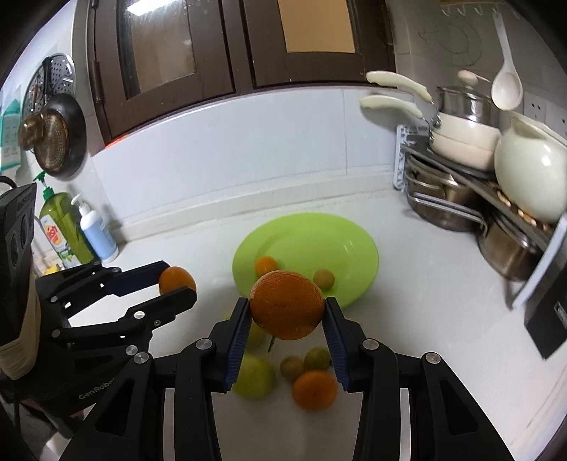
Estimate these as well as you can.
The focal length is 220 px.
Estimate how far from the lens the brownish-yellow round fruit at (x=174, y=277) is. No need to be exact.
around 6 inches

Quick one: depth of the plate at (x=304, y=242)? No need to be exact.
around 15 inches

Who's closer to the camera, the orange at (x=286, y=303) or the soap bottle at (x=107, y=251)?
the orange

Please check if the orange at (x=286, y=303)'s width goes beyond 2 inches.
no

